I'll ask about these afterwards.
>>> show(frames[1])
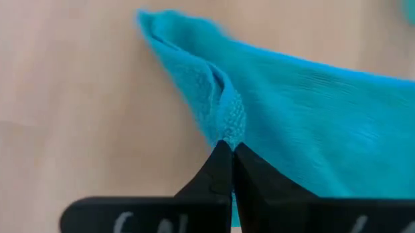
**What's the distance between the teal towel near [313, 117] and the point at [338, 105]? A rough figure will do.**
Approx. 1 inch.

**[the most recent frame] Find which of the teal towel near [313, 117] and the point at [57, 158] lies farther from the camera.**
The teal towel near [313, 117].

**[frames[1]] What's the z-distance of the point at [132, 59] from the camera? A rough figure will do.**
Approx. 7 inches.

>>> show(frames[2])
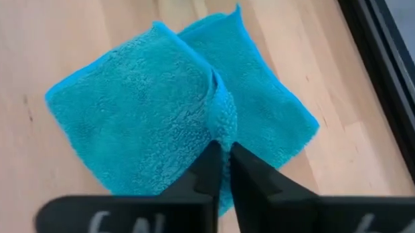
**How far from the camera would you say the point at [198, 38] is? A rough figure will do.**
Approx. 7 inches.

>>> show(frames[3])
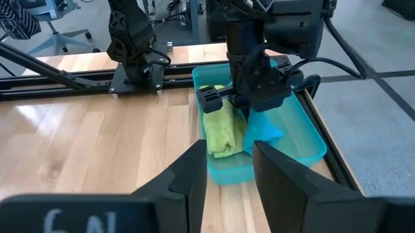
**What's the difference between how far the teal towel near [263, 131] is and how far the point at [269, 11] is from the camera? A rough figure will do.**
Approx. 4 inches.

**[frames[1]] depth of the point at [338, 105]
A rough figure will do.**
Approx. 7 inches.

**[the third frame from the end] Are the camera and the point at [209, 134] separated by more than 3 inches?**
Yes.

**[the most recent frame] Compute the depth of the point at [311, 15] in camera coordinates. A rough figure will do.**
Approx. 10 inches.

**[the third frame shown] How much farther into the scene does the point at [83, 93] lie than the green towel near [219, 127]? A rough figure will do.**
Approx. 5 inches.

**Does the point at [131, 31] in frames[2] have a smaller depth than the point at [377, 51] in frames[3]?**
Yes.

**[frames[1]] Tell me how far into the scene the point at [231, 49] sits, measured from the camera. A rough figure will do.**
Approx. 7 inches.

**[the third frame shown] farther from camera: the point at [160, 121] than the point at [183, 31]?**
No.

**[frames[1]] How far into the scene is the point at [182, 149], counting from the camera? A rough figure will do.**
Approx. 6 inches.

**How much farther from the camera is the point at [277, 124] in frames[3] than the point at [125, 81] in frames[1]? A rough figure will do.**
11 inches.

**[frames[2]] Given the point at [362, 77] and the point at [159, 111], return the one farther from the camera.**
The point at [362, 77].

